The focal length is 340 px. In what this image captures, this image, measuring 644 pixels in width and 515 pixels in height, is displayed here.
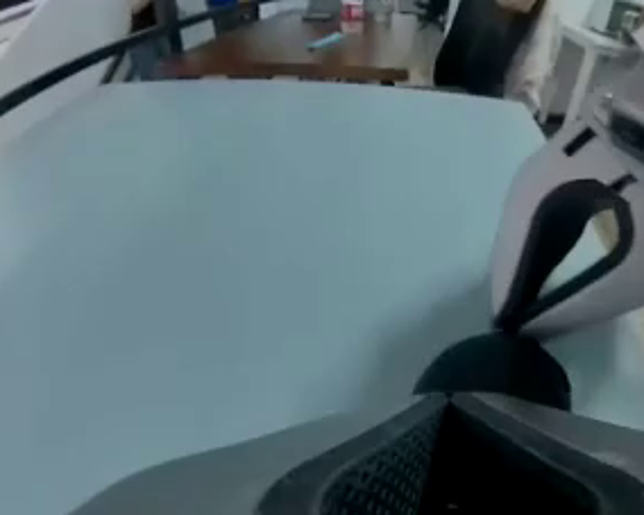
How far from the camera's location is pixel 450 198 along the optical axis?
0.276 m

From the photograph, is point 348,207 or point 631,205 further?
point 348,207

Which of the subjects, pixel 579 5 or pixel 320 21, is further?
pixel 579 5

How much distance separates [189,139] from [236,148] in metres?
0.074

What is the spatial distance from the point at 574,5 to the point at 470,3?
1516 mm

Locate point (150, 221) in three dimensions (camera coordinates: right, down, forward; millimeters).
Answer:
(-147, -28, 299)

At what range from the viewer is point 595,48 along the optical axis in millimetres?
1216

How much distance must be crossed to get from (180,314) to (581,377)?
247mm

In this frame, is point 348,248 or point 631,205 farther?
point 348,248

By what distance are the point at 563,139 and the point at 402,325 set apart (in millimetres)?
137

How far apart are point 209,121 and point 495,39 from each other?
912 millimetres

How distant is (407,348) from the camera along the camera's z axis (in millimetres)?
190

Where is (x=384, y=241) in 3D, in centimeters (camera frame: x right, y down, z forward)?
(4.5, -1.1, 25.0)

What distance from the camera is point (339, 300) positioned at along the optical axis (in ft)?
0.723

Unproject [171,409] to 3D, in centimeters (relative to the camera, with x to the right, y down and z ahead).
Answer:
(-8.3, 8.0, 18.4)

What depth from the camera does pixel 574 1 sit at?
149.1cm

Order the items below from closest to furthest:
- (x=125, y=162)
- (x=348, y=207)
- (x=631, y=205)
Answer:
(x=631, y=205) < (x=348, y=207) < (x=125, y=162)

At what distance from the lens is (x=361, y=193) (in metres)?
0.295

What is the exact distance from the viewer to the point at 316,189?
1.001 feet

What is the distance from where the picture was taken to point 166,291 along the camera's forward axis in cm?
24.2

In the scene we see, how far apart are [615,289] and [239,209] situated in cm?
27.2

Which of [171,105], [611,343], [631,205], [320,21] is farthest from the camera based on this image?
[320,21]

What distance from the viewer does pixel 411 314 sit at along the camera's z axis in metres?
0.205
